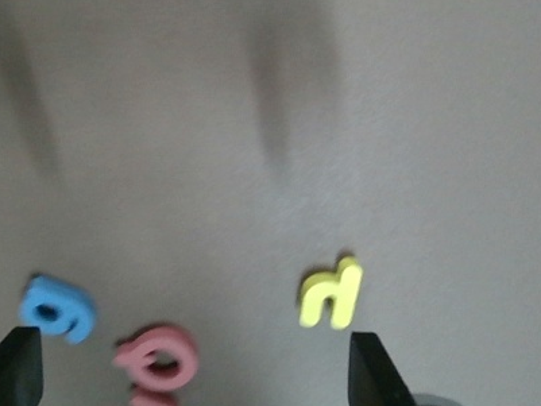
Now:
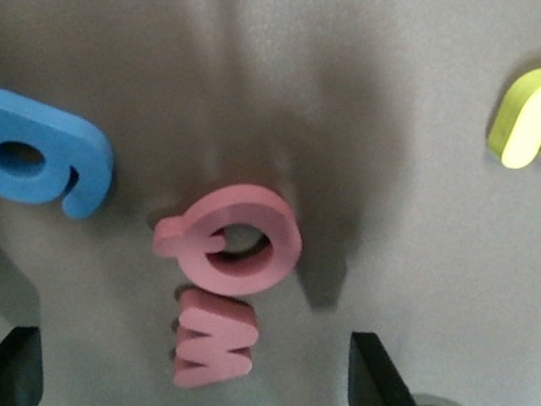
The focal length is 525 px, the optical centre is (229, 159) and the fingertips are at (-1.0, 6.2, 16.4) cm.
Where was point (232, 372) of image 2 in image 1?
out of view
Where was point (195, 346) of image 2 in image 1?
out of view
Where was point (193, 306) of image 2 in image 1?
[138, 396]
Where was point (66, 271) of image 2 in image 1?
[64, 373]
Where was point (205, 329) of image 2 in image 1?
out of view
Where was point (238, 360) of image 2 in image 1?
out of view
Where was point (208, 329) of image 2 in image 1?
out of view
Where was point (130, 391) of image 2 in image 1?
out of view
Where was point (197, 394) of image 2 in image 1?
out of view
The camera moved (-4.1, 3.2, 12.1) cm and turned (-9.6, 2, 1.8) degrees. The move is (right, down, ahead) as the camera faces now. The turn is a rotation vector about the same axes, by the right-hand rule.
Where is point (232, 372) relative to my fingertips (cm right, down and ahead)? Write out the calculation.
In image 1: out of view, so can't triangulate
Estimated depth ≈ 16.3 cm
Right of the camera = (x - centre x) · depth / focal length = (232 - 229) · 16.3 / 525 = 0.1 cm
Down from the camera = (y - centre y) · depth / focal length = (372 - 159) · 16.3 / 525 = 6.6 cm
From the fingertips = (right, down, depth) - fingertips = (0.1, 6.6, 16.3) - (-1.0, 6.2, 16.4) = (1.1, 0.4, -0.1) cm
Between the fingers? yes
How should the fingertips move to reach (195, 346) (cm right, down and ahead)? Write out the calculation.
In image 1: out of view, so can't triangulate
Estimated depth ≈ 15.5 cm
Right of the camera = (x - centre x) · depth / focal length = (195 - 229) · 15.5 / 525 = -1.0 cm
Down from the camera = (y - centre y) · depth / focal length = (346 - 159) · 15.5 / 525 = 5.5 cm
From the fingertips = (right, down, depth) - fingertips = (-1.0, 5.5, 15.5) - (-1.0, 6.2, 16.4) = (0.0, -0.7, -0.9) cm
Between the fingers? yes
